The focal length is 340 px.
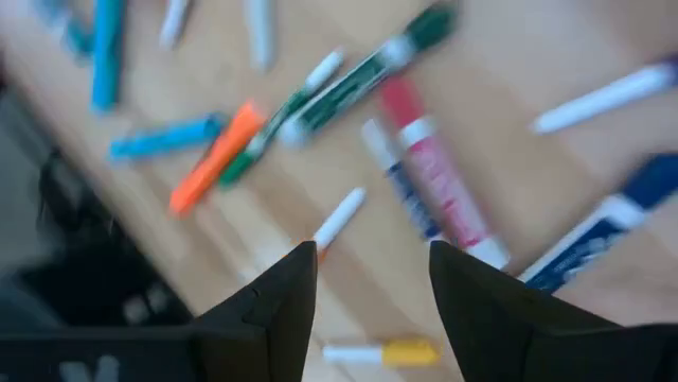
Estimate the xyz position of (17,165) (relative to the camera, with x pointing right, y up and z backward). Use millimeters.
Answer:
(-339, 30, -358)

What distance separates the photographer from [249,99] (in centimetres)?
24.4

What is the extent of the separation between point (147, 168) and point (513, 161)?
29.3 centimetres

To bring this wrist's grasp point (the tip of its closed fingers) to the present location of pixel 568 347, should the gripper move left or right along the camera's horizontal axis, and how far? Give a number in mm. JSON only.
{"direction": "right", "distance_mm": 23}

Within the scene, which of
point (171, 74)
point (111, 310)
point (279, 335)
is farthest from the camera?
point (111, 310)

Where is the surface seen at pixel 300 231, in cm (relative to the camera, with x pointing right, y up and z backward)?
(-2.9, -2.8, -25.3)

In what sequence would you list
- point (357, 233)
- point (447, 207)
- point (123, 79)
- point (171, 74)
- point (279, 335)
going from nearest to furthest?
point (279, 335)
point (447, 207)
point (357, 233)
point (171, 74)
point (123, 79)

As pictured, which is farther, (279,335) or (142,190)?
(142,190)

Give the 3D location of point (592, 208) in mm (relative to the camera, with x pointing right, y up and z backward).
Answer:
(128, -8, -173)

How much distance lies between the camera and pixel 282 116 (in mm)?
228

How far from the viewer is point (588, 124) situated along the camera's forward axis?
16.6 centimetres

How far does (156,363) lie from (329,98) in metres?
0.182

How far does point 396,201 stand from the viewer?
21.4cm

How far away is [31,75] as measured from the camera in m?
0.348

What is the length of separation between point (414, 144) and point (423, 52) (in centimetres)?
5.0

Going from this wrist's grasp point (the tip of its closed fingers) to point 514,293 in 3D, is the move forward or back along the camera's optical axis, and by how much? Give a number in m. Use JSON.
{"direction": "back", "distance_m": 0.039}

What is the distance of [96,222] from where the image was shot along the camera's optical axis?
0.321 meters

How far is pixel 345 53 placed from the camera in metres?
0.208

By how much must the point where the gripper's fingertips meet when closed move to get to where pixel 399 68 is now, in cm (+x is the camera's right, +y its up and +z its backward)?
(2.2, 8.7, -7.8)

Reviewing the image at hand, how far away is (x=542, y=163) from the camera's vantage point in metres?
0.177

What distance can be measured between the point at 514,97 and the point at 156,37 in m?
0.261

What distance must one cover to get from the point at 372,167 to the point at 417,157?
1.17 inches

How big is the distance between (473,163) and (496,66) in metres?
0.052

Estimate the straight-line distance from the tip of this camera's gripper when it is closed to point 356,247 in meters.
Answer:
0.128

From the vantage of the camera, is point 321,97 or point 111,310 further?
point 111,310

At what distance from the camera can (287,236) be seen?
0.849 feet

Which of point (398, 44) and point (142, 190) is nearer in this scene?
point (398, 44)
